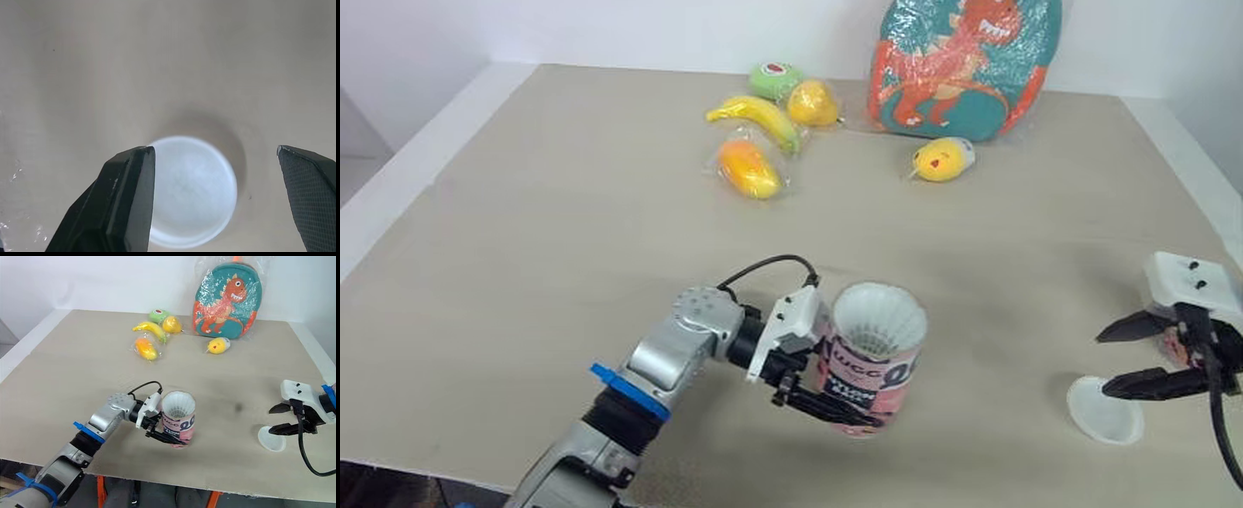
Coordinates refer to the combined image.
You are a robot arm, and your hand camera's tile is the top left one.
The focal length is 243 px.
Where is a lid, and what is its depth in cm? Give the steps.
Location: (191, 189)
Endpoints: (192, 137), (193, 246)
Span in the image = √((193 − 192)² + (246 − 137)²) = 109 px
True span ≈ 6.0 cm
Distance from the camera = focal length × true span / span in the image = 243 × 6.0 / 109 = 13.4 cm
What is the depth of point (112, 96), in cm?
14.0
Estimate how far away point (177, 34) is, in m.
0.136
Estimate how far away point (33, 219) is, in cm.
14.6
